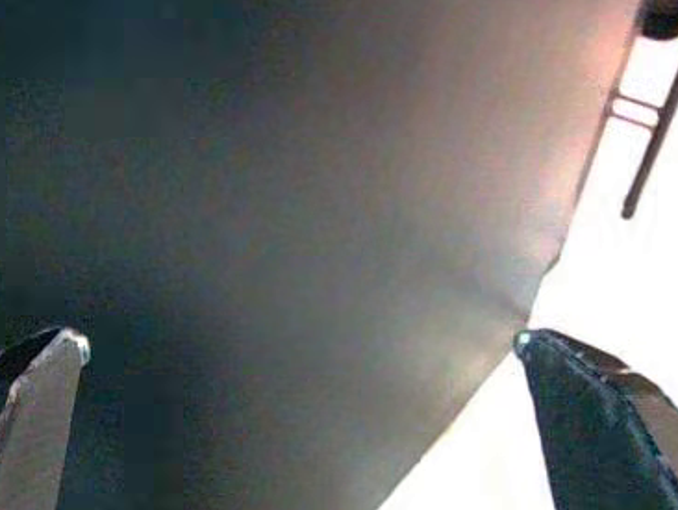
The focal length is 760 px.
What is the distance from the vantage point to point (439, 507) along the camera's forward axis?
34.73 inches

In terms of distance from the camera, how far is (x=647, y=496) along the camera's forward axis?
8.5 cm

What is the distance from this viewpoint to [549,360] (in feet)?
0.366

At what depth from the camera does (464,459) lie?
3.024ft

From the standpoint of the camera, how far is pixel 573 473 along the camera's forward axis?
0.339ft

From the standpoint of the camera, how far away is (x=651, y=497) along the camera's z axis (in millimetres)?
84
